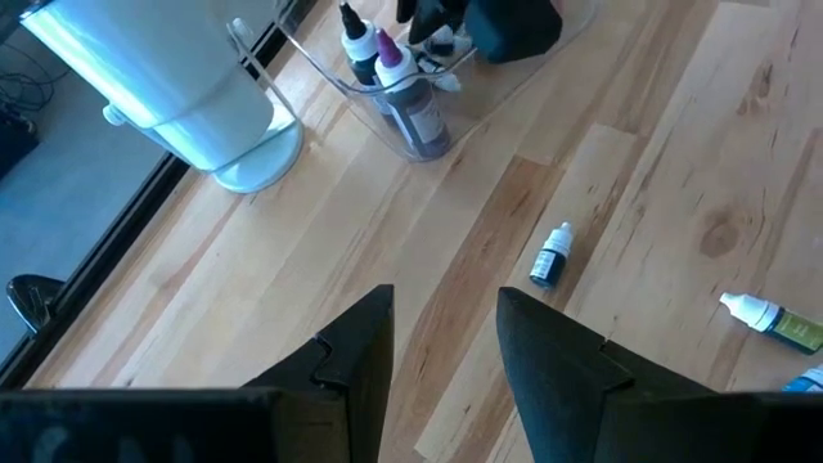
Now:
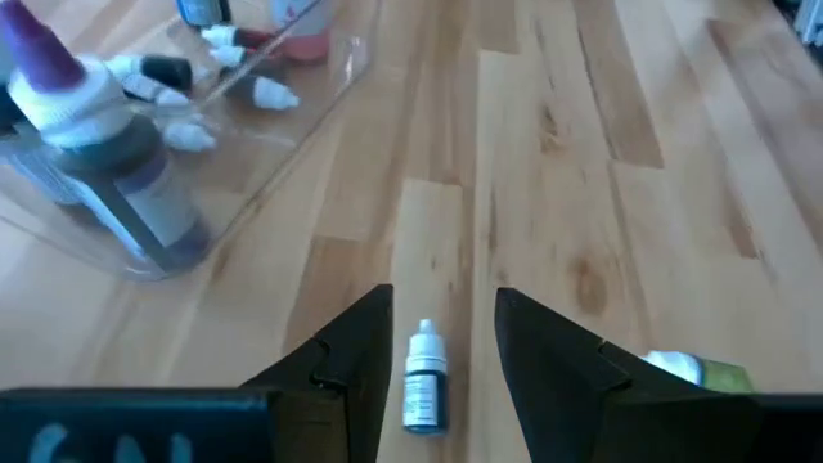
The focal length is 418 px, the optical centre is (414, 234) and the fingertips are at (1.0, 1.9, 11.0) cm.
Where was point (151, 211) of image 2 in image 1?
[420, 124]
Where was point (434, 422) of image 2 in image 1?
[545, 277]
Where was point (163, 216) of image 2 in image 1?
[426, 127]
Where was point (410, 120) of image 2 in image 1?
[616, 74]
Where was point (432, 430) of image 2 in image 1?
[546, 284]
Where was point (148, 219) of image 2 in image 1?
[418, 128]
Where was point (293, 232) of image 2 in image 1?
[501, 150]
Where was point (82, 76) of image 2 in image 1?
[401, 59]
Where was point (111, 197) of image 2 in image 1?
[403, 115]
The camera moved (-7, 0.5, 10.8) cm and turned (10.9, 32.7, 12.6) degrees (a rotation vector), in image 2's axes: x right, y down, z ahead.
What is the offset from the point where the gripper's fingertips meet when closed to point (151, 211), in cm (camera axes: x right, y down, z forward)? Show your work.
Match in image 1: (420, 124)
Lens distortion: small, but the shift is too small to rely on once the turn is undone
Depth ≈ 17.8 cm
Right of the camera ≈ -11.4 cm
Down from the camera ≈ -1.0 cm
From the fingertips = (right, down, depth) − fingertips = (-11.4, -1.0, 17.8) − (1.0, 1.9, 11.0) = (-12.4, -2.9, 6.8) cm
Between the fingers? no
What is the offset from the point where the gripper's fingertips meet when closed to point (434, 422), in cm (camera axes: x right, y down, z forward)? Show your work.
Match in image 1: (545, 277)
Lens distortion: small
Corrected for the turn = (545, 277) rotated by (-10.9, -32.7, -12.6) degrees = (317, 356)
Parallax in x = 317 − 434 = -117 px
Pixels from centre = 317 − 414 = -97 px
Depth = (focal length × move right − pixels from centre × move ahead) ÷ parallax = (418 × (-7) − (-97) × 10.8) ÷ (-117) = (-2926 − (-1047.6)) ÷ (-117) = -1878.4 ÷ (-117) = 16.1 cm
Right of the camera = (x − centre x) × depth ÷ focal length = (434 − 414) × 16.1 ÷ 418 = 0.8 cm
Down from the camera = (y − centre y) × depth ÷ focal length = (422 − 234) × 16.1 ÷ 418 = 7.2 cm
From the fingertips = (right, down, depth) − fingertips = (0.8, 7.2, 16.1) − (1.0, 1.9, 11.0) = (-0.2, 5.3, 5.1) cm
Between the fingers? no
